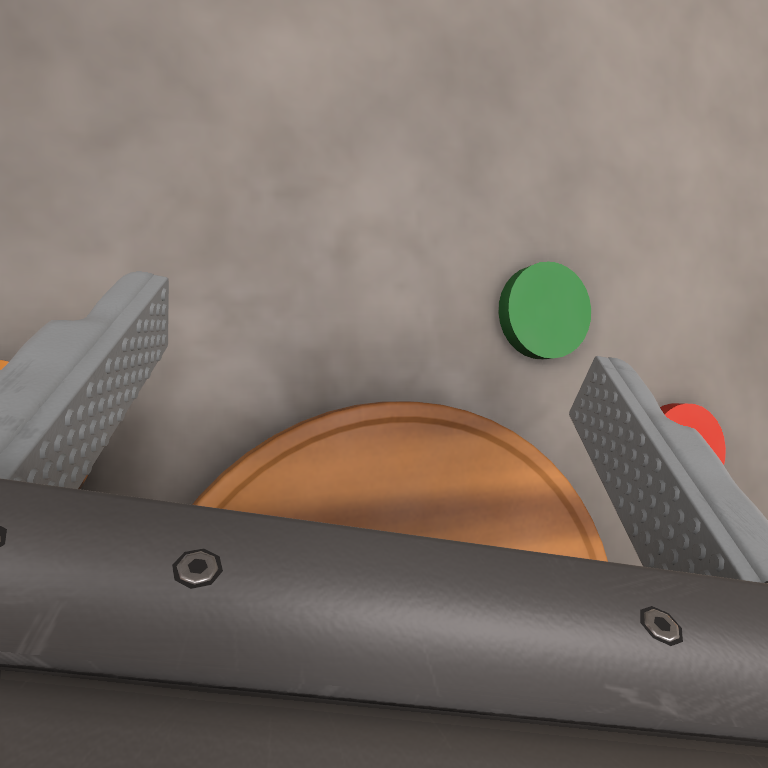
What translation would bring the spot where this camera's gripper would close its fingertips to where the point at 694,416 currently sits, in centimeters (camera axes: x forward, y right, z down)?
(10.8, 14.1, 2.4)

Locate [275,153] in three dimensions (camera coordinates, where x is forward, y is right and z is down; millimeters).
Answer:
(209, -40, -84)

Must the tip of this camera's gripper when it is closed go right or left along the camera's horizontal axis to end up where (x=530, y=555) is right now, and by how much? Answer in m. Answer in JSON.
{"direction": "right", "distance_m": 0.017}

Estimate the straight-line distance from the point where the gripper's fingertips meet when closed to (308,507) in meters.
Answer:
0.062

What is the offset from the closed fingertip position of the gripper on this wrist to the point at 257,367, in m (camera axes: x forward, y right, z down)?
(0.054, -0.045, 0.003)

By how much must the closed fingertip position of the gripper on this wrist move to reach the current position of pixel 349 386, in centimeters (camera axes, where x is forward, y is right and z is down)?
(6.5, -1.3, 1.0)

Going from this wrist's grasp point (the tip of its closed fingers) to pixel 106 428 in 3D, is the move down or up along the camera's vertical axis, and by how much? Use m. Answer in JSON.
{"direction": "down", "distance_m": 0.018}

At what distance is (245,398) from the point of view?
20.5 cm

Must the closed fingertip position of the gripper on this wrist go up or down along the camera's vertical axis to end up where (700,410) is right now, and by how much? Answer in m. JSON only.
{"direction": "down", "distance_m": 0.021}

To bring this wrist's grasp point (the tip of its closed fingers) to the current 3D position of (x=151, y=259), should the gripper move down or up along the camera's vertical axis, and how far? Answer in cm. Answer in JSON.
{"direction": "up", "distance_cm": 3.3}

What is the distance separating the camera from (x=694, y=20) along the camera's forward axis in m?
0.275

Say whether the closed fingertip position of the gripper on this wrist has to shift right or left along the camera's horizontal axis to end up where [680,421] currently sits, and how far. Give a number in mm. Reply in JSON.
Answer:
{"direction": "right", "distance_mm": 133}

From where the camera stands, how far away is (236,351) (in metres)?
0.204

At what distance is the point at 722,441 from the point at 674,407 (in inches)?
1.27

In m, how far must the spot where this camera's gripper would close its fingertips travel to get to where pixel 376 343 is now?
0.069

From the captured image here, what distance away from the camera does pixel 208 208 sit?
0.661 ft

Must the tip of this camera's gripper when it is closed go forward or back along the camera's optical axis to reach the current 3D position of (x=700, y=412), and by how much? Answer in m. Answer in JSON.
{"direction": "forward", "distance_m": 0.110}

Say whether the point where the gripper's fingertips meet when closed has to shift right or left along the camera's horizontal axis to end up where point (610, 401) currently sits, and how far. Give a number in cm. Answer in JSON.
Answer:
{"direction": "right", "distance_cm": 5.5}
